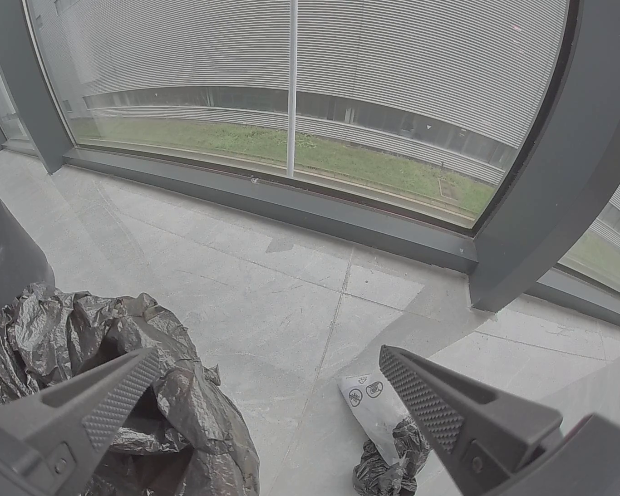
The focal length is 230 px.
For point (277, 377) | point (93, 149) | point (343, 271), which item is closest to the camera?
point (277, 377)

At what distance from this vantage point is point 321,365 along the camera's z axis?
1.140 ft

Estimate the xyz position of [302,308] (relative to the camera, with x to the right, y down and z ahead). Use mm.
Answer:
(-12, 103, 401)

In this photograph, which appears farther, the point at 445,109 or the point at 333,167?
the point at 333,167

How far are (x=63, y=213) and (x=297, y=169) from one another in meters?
0.699

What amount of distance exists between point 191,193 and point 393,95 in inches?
19.51

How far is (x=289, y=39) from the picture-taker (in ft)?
1.009

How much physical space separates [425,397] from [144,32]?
684mm

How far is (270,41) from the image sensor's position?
0.315 metres

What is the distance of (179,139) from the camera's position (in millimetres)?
513

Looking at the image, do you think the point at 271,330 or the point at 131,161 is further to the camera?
the point at 131,161

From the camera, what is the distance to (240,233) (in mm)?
485

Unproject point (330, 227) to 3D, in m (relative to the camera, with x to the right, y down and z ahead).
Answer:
(0.043, -0.042, 0.492)

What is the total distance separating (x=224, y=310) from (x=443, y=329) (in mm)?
391

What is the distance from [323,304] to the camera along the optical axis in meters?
0.412

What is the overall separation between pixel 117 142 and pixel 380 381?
0.933 m

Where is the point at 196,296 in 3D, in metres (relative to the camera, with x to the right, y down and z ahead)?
(-0.197, 0.089, 0.382)

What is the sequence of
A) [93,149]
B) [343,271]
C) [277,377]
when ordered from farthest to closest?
[93,149]
[343,271]
[277,377]

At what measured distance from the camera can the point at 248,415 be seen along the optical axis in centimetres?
28.6

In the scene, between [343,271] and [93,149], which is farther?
[93,149]

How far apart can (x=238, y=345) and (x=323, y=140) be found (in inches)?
15.79

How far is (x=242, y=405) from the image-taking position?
293 mm

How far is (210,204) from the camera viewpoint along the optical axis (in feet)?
1.740
